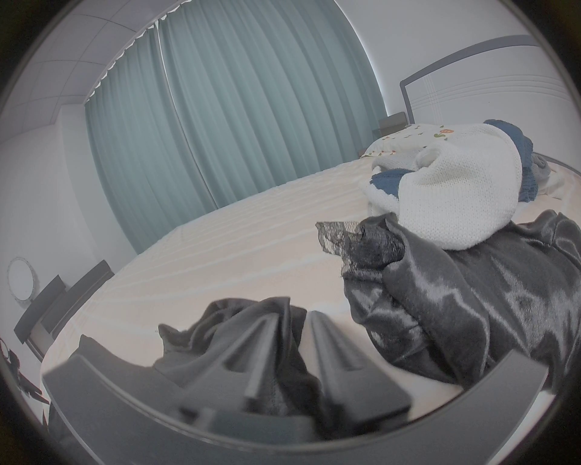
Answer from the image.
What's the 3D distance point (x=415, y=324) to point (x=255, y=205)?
66.7 cm
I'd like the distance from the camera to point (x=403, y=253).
8.1 cm
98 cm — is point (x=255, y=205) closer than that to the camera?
yep
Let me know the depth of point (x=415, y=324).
6.4 cm
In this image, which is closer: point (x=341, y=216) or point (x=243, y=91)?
point (x=341, y=216)
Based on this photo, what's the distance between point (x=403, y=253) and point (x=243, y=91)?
152.8 cm
